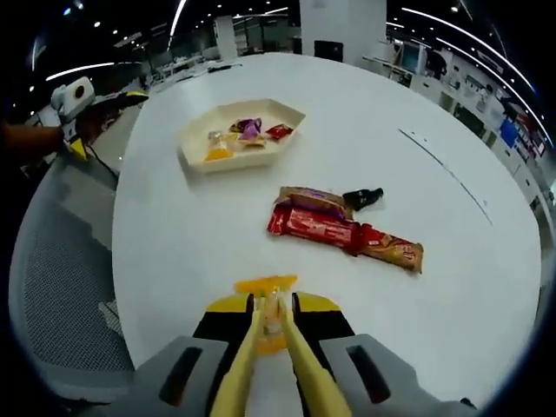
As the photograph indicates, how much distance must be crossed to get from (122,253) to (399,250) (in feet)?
1.106

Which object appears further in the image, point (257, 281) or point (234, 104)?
point (234, 104)

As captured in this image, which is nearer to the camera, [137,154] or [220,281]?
[220,281]

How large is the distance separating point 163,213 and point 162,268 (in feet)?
0.261

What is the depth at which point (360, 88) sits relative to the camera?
47.3 cm

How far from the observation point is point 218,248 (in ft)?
0.600

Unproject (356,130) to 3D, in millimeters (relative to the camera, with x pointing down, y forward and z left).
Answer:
(-155, 296, -154)

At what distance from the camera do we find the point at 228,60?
109.1 centimetres

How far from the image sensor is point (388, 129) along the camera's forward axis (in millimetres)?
301

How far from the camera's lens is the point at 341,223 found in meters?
0.172

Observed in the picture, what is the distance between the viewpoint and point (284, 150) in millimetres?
267

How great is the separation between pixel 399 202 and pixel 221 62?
151.6cm

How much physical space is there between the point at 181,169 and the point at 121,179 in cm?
17.2

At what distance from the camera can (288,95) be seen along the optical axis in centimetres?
41.0

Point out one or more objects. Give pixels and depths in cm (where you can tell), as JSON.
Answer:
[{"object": "tray", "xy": [193, 156]}, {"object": "yellow snack packet", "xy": [266, 287], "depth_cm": 14.9}, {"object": "grey mesh chair", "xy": [61, 287]}]

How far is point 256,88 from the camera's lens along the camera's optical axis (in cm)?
47.4

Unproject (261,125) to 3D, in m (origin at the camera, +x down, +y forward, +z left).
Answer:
(-0.159, 0.307, 0.023)

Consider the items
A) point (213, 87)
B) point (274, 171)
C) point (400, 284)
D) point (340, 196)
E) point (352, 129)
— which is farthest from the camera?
point (213, 87)
